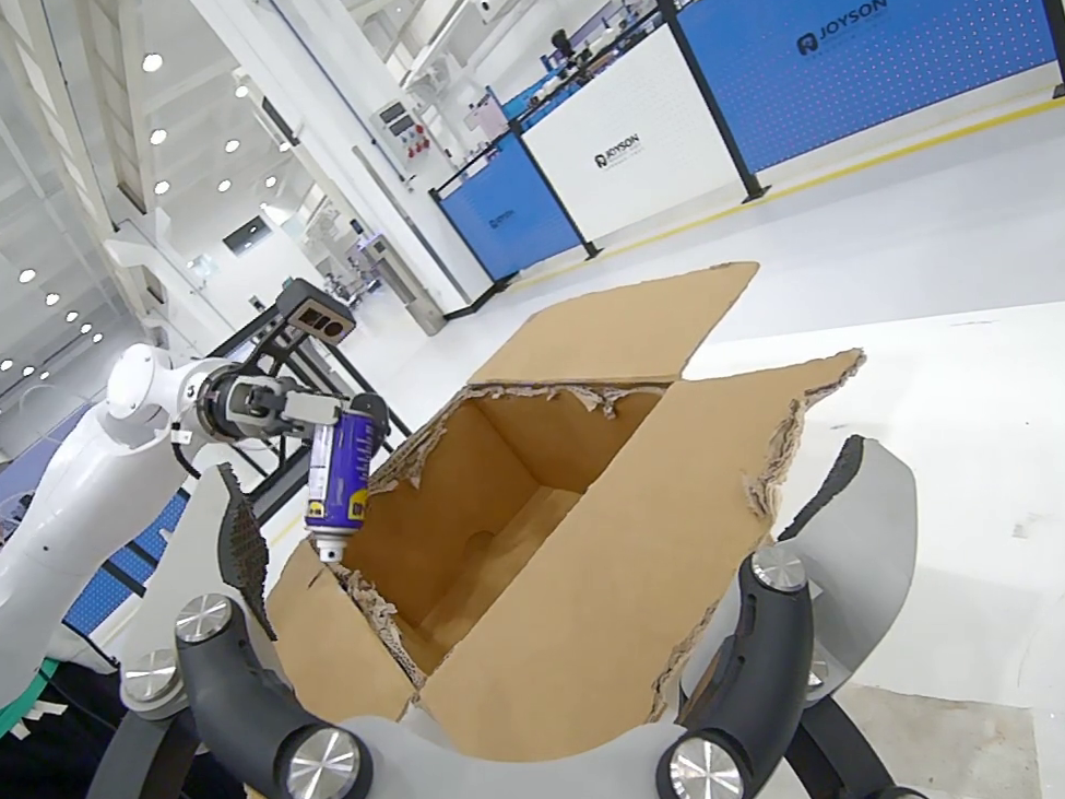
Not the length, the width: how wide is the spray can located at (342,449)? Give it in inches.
1.8

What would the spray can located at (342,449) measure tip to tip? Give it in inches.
4.8

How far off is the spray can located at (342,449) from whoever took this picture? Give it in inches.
16.6

